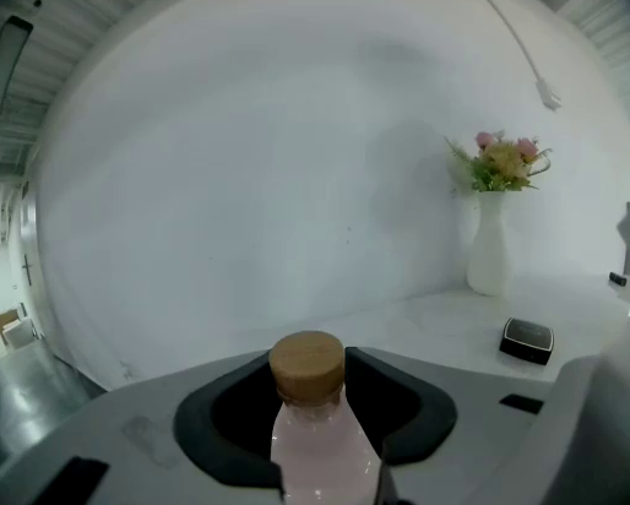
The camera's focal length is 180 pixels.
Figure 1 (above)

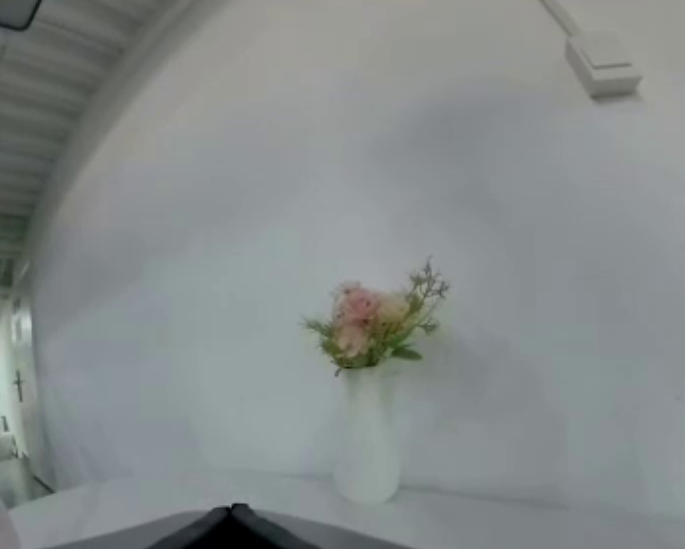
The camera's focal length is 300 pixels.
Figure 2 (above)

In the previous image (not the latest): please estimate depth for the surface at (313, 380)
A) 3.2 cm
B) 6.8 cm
B) 6.8 cm
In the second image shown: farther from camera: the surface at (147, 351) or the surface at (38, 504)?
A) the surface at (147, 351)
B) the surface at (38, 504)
A) the surface at (147, 351)
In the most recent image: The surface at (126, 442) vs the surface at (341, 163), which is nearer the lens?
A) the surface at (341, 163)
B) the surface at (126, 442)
A) the surface at (341, 163)
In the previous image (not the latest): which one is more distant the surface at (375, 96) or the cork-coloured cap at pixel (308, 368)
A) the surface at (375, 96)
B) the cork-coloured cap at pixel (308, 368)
A) the surface at (375, 96)
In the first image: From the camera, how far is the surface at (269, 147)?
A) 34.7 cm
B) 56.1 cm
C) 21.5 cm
A) 34.7 cm
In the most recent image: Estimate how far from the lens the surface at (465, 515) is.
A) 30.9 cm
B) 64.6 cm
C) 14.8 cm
A) 30.9 cm
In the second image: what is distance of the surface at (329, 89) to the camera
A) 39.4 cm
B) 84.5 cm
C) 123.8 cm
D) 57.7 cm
D) 57.7 cm
